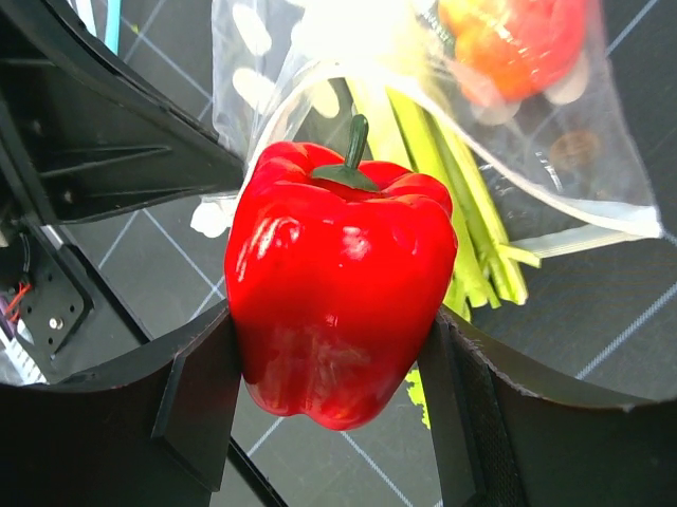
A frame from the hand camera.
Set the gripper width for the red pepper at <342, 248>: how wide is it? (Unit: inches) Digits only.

2.4

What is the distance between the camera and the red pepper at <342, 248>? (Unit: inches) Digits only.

4.1

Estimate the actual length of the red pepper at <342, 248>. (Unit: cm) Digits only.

8.7

